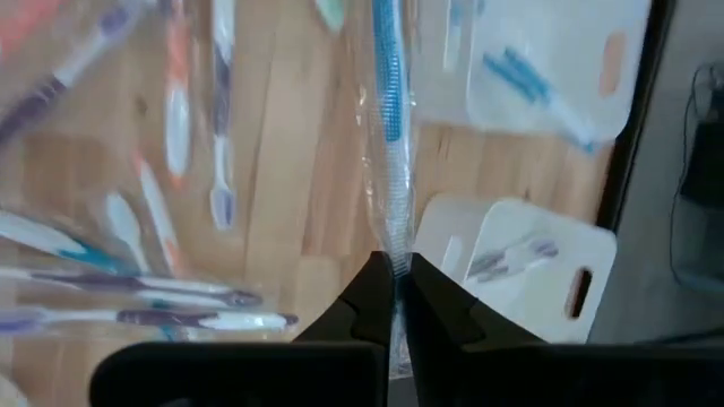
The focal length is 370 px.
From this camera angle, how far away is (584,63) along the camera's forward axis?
1.186 feet

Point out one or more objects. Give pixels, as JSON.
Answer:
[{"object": "blue wrapped toothbrush", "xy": [387, 79]}]

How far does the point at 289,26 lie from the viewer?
10.35 inches

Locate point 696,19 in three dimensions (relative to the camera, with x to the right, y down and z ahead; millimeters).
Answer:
(1863, -1036, 2041)

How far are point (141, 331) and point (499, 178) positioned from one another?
347 millimetres

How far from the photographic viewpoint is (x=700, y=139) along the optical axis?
90.04 inches

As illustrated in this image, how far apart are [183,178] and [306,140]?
0.300 ft

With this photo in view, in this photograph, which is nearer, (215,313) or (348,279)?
(215,313)

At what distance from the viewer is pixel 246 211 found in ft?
0.90

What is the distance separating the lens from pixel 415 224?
348mm

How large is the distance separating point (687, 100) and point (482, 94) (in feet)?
8.62

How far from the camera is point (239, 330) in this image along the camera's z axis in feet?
0.94

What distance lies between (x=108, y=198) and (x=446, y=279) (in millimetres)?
235

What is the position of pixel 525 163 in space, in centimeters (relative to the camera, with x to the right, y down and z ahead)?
(17.9, -4.6, 40.3)

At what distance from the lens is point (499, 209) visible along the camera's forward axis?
1.125 ft

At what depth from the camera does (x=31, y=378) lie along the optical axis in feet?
0.75

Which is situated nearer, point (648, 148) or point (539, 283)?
point (539, 283)

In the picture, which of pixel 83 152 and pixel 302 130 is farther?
pixel 302 130
